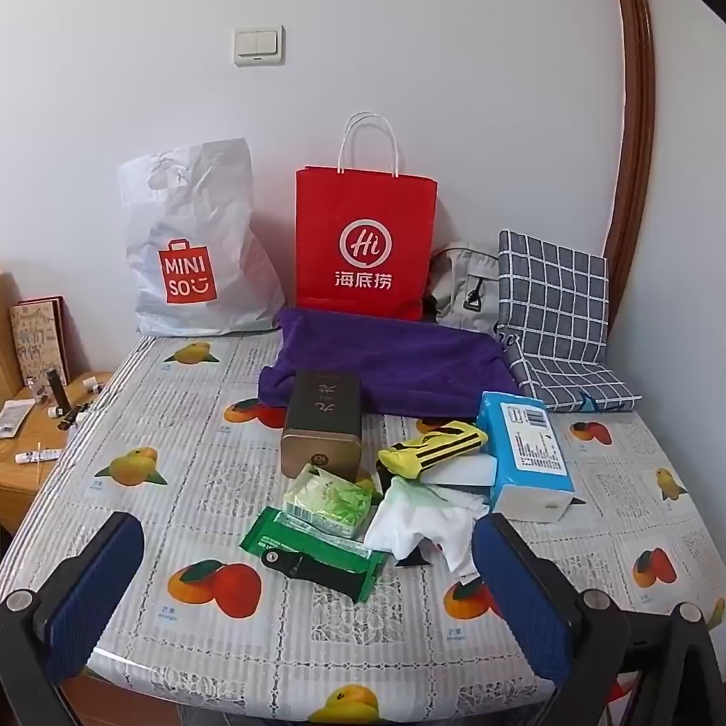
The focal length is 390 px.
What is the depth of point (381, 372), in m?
0.573
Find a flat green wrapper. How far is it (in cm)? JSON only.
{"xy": [315, 547], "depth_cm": 34.2}
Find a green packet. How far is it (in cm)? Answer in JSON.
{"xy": [328, 500], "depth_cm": 35.8}
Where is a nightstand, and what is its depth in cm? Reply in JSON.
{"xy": [15, 471], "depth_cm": 60.0}
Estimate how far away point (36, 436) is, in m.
0.673
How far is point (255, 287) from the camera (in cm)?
59.8
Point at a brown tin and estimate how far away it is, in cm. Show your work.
Pixel: (323, 422)
Edge pixels: (284, 423), (361, 427)
Size in the image = √((361 - 284)² + (427 - 423)²) = 77 px
Physical size ≈ 7.7 cm
Distance from the camera = focal length × physical size / size in the image = 390 × 7.7 / 77 = 39.0 cm
